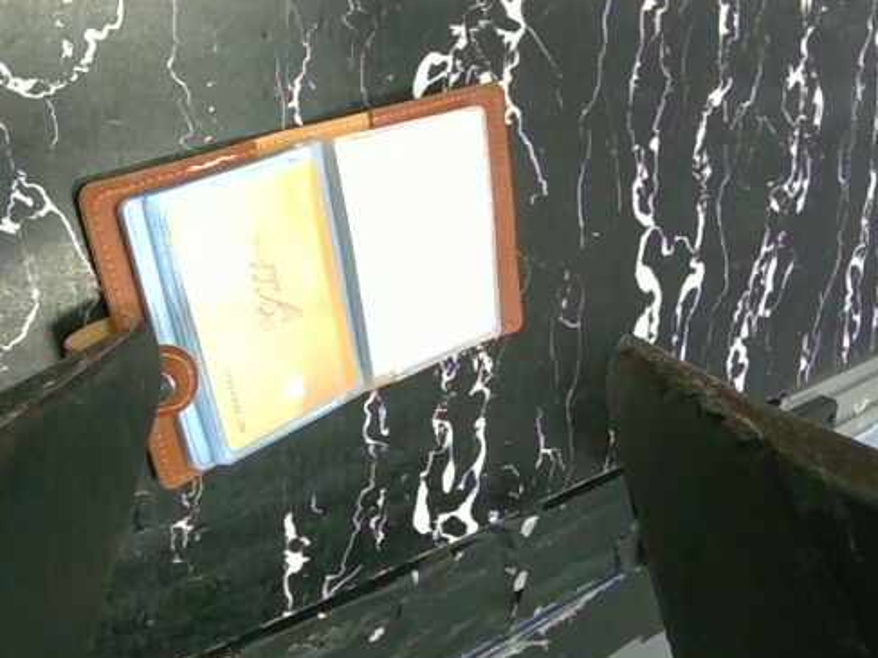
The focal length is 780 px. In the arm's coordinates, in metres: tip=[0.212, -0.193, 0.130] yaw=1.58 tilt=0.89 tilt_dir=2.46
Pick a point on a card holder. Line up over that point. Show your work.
Card holder: pixel (384, 164)
Where the gripper would land: (158, 246)
Error right in the image ≈ 0.081 m
Error up in the image ≈ 0.018 m
Image right, in the arm's axes = (cos(yaw), sin(yaw)) = (cos(1.58), sin(1.58)) = (-0.009, 1.000)
Image up, in the arm's axes = (-sin(yaw), cos(yaw)) = (-1.000, -0.009)
Move = error right × image right + error up × image up = 0.081 × (-0.009, 1.000) + 0.018 × (-1.000, -0.009) = (-0.019, 0.081) m
New position = tip + move = (0.212, -0.193) + (-0.019, 0.081) = (0.193, -0.112) m
Distance to move = √((-0.019)² + 0.081²) = 0.083 m
Lined up before the move (within 0.02 m)? 0.083 ≥ 0.02, so no
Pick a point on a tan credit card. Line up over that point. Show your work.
Tan credit card: pixel (253, 244)
Where the gripper would land: (158, 246)
Error right in the image ≈ 0.031 m
Error up in the image ≈ -0.004 m
Image right, in the arm's axes = (cos(yaw), sin(yaw)) = (cos(1.58), sin(1.58)) = (-0.009, 1.000)
Image up, in the arm's axes = (-sin(yaw), cos(yaw)) = (-1.000, -0.009)
Move = error right × image right + error up × image up = 0.031 × (-0.009, 1.000) + (-0.004) × (-1.000, -0.009) = (0.004, 0.031) m
New position = tip + move = (0.212, -0.193) + (0.004, 0.031) = (0.216, -0.162) m
Distance to move = √(0.004² + 0.031²) = 0.031 m
Lined up before the move (within 0.02 m)? 0.031 ≥ 0.02, so no
